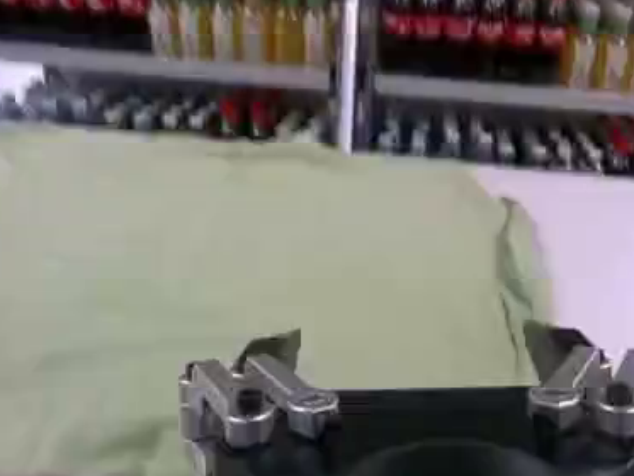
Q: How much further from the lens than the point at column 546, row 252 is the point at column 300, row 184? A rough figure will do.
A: approximately 7 cm
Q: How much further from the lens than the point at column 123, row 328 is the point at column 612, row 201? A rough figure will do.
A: approximately 14 cm
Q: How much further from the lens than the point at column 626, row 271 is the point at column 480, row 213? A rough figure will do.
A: approximately 6 cm
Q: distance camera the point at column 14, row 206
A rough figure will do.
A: approximately 42 cm
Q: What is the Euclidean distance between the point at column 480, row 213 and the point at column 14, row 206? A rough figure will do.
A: approximately 34 cm
